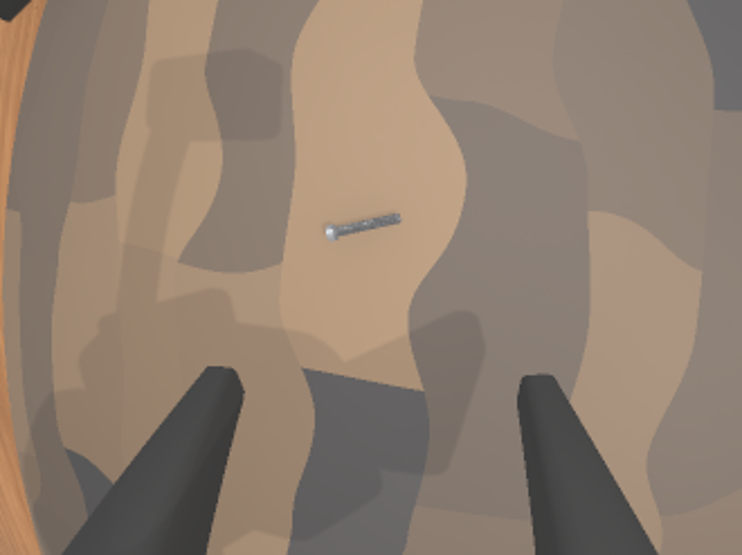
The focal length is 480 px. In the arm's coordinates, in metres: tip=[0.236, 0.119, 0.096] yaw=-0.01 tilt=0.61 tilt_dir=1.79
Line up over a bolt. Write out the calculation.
Bolt: pixel (360, 225)
Going straight down, the gripper lands at: (405, 356)
Offset right in the image ≈ -0.011 m
Offset up in the image ≈ 0.036 m
Image right, in the arm's axes = (cos(yaw), sin(yaw)) = (cos(-0.01), sin(-0.01)) = (1.000, -0.010)
Image up, in the arm's axes = (-sin(yaw), cos(yaw)) = (0.010, 1.000)
Move = offset right * image right + offset up * image up = -0.011 * (1.000, -0.010) + 0.036 * (0.010, 1.000) = (-0.011, 0.036) m
Goal = tip + move = (0.236, 0.119) + (-0.011, 0.036) = (0.225, 0.155) m
Length of the move = sqrt((-0.011)^2 + 0.036^2) = 0.038 m
Already lined up (within 0.02 m)? 0.038 >= 0.02, so no
